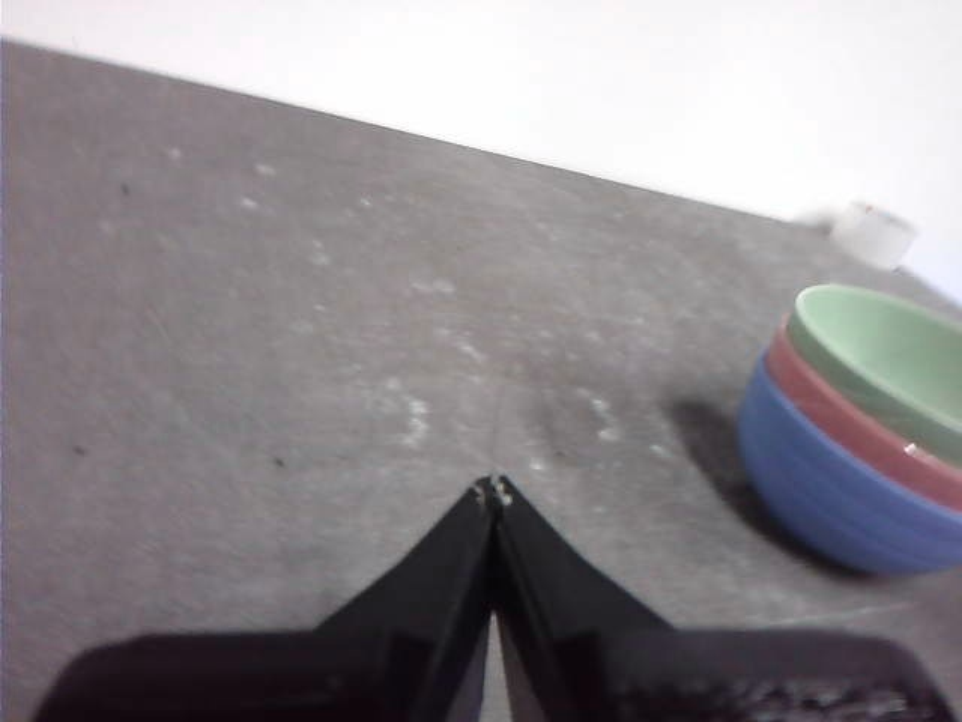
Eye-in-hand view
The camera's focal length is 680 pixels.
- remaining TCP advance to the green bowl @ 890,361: 27.7 centimetres
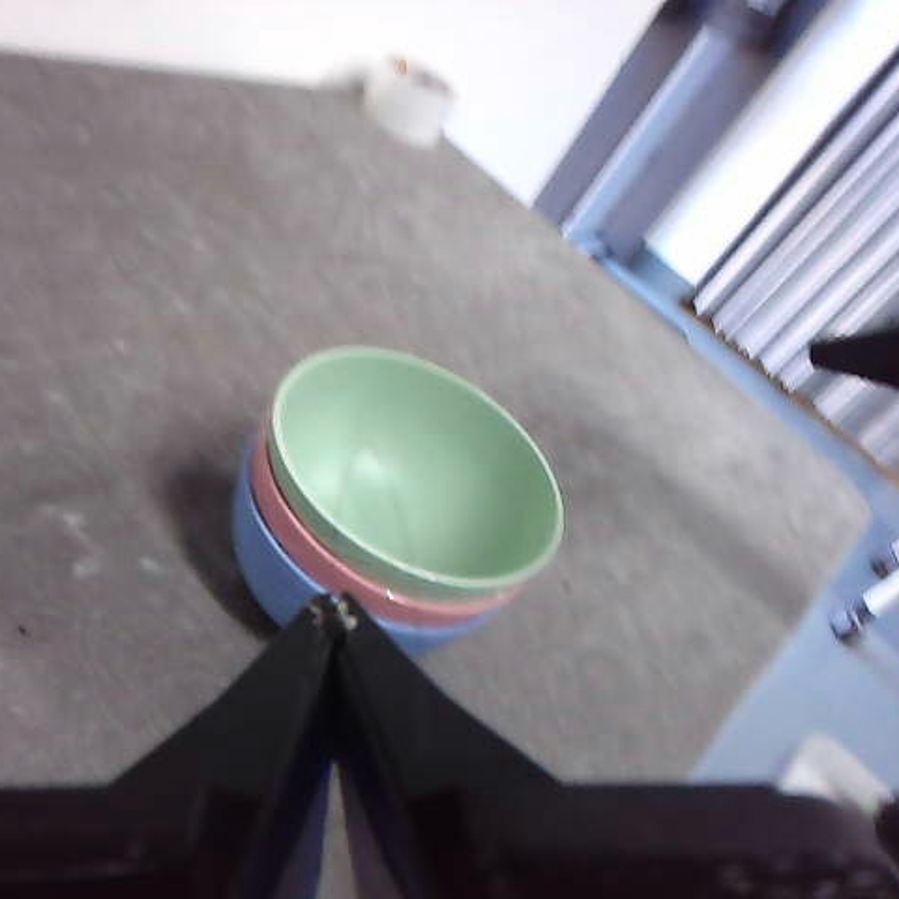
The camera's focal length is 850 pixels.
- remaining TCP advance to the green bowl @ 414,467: 33.8 centimetres
